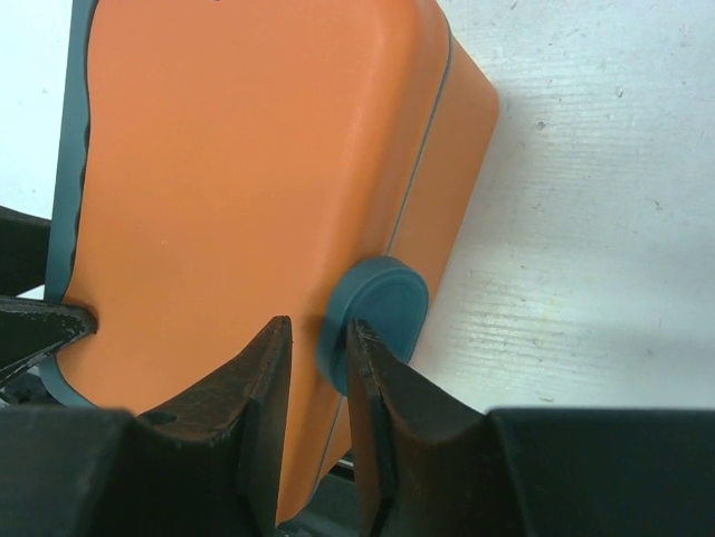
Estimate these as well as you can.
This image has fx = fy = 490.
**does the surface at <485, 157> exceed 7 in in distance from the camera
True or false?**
true

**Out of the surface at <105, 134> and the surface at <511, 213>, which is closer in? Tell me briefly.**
It's the surface at <105, 134>.

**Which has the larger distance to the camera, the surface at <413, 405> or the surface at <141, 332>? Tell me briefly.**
That would be the surface at <141, 332>.

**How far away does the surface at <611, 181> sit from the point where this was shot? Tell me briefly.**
Depth: 9.9 in.

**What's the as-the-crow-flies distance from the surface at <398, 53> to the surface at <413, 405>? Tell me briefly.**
Close to 3.7 in.

